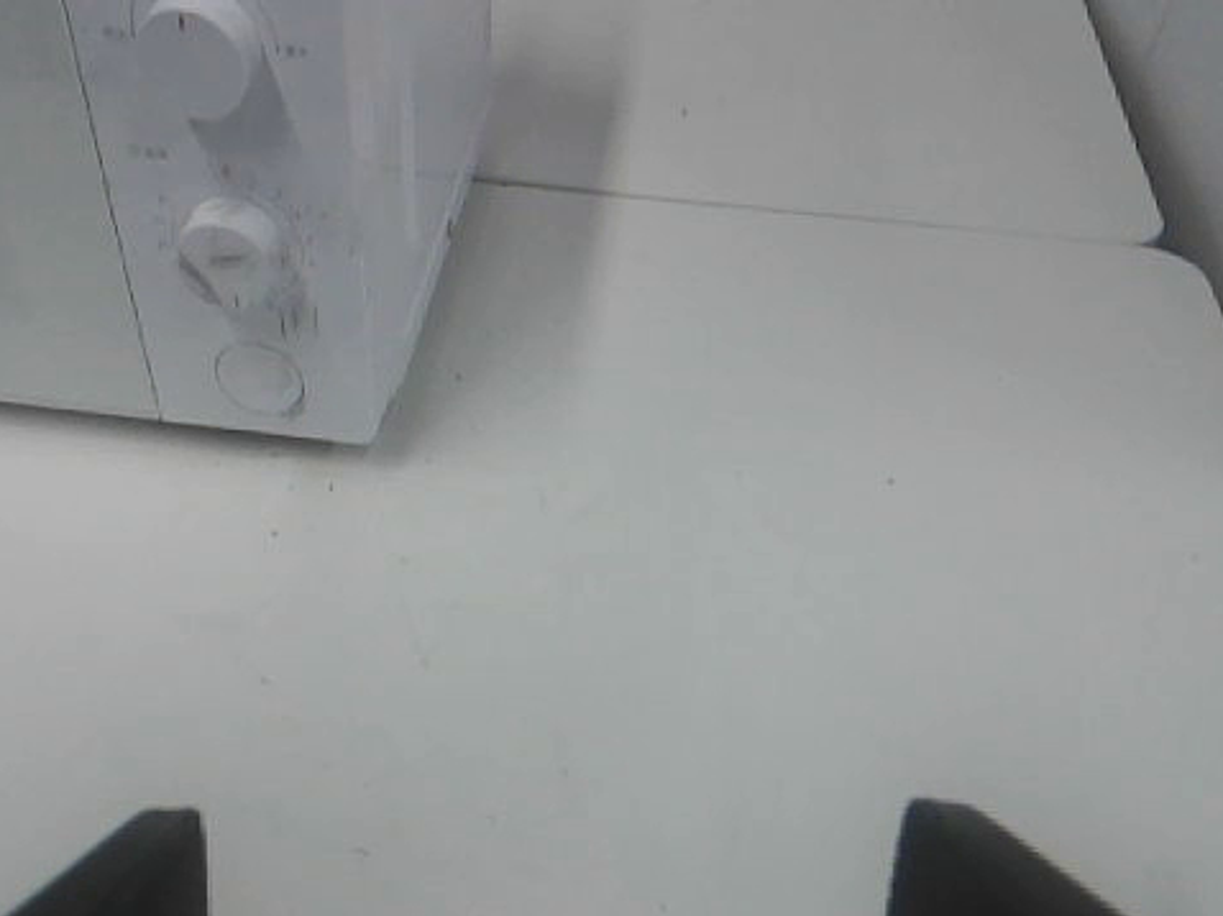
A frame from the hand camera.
(1) Quick check: width of the round button at (259, 377) (meters)? Roughly is fine.
Solution: 0.04
(2) Estimate the distance from the camera to the microwave. Report lengths in meters. Roughly is fine.
Solution: 0.47
(3) How far from the camera would you say the round button at (259, 377) is (meters)? Roughly is fine.
Solution: 0.52
